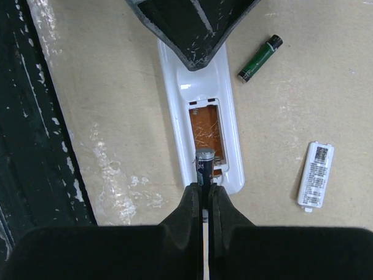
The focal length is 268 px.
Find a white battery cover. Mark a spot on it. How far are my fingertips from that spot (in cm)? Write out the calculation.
Where the fingertips would meet: pixel (207, 183), depth ≈ 14.8 cm
White battery cover: pixel (315, 175), depth ≈ 23.3 cm
Forward = object depth − fingertip depth = 23.3 − 14.8 = 8.5 cm
Right of the fingertips ≈ 9.4 cm
Down from the fingertips ≈ 0.8 cm
Total distance = √(forward² + right² + down²) = √(8.5² + 9.4² + 0.8²) = 12.7 cm
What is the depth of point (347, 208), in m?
0.250
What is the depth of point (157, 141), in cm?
21.4
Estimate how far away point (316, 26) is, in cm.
21.6
